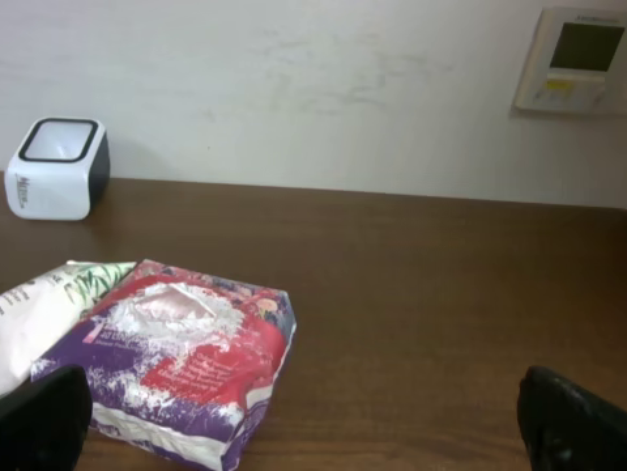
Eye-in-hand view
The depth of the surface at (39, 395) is 7.7 centimetres.
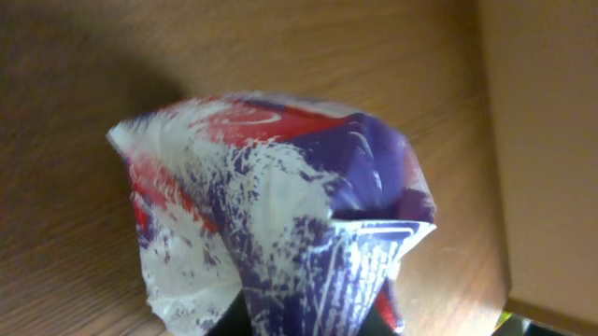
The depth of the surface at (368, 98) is 27.2 centimetres.
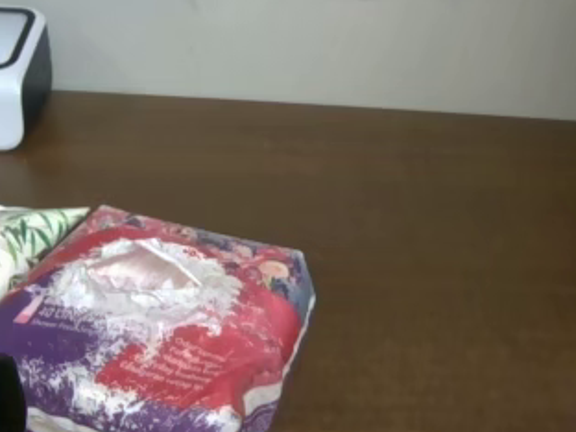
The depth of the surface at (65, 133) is 53.8 centimetres.
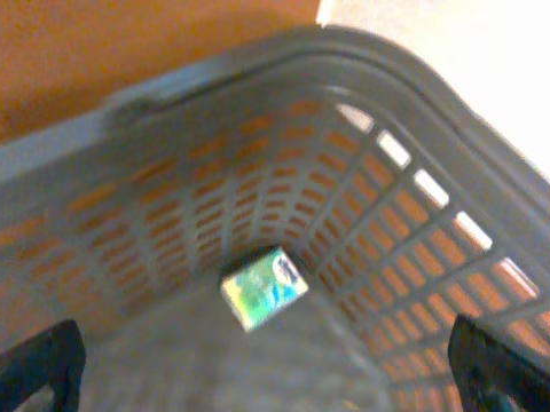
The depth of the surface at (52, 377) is 8.1 centimetres.
